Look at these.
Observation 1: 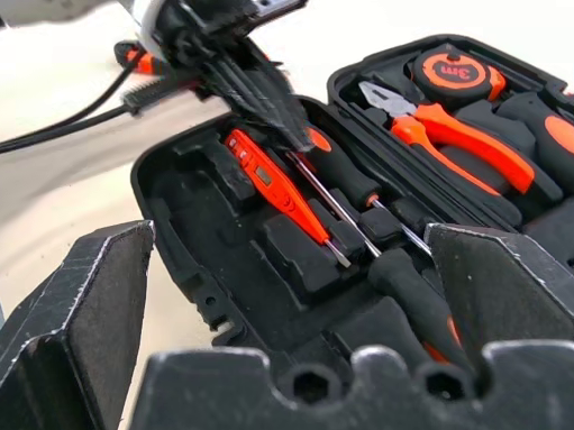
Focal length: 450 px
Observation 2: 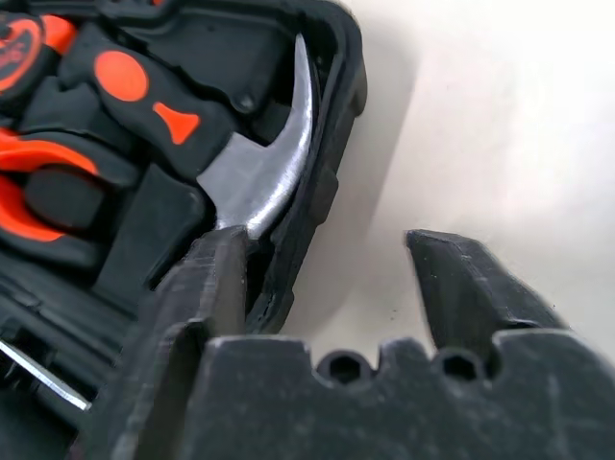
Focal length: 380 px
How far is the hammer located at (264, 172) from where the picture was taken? about 13 centimeters
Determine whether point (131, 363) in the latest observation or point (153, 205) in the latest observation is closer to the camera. point (131, 363) in the latest observation
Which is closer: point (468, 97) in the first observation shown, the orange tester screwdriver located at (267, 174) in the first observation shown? the orange tester screwdriver located at (267, 174) in the first observation shown
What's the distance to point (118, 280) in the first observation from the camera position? about 8 centimeters
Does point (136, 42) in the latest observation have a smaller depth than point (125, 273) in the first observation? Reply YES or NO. NO
